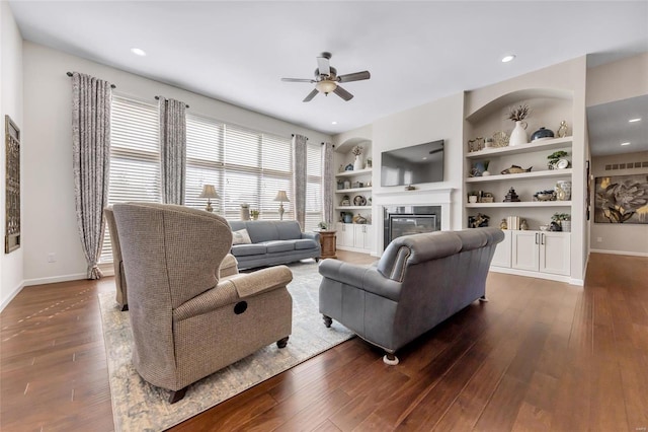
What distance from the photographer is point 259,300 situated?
1.69 m

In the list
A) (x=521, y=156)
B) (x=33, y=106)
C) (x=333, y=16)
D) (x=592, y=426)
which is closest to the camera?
(x=592, y=426)

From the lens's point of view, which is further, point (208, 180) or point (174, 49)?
point (208, 180)

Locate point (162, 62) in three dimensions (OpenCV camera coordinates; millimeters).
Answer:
(-2446, -2324, 3848)

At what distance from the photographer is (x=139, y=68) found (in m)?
4.04

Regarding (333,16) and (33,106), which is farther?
(33,106)

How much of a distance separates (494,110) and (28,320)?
7154 millimetres

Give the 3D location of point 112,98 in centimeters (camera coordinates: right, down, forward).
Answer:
(-339, -188, 407)

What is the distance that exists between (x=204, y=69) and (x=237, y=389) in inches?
174

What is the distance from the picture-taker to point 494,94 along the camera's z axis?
4.45 metres

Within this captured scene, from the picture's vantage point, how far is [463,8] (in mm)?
2756

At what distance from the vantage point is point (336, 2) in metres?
2.69

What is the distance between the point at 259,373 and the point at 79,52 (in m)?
5.01

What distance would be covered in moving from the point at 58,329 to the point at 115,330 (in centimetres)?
52

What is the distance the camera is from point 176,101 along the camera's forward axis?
4559mm

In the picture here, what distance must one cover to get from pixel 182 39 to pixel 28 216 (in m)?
3.20

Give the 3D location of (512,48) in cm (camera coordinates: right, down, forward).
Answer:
(256, -228, 345)

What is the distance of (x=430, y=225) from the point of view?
5.27 meters

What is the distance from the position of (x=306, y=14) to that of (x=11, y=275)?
4546 mm

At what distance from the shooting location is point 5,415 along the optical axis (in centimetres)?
127

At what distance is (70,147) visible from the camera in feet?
12.3

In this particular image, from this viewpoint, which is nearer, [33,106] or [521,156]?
[33,106]

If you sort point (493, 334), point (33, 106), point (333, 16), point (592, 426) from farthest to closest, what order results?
point (33, 106), point (333, 16), point (493, 334), point (592, 426)
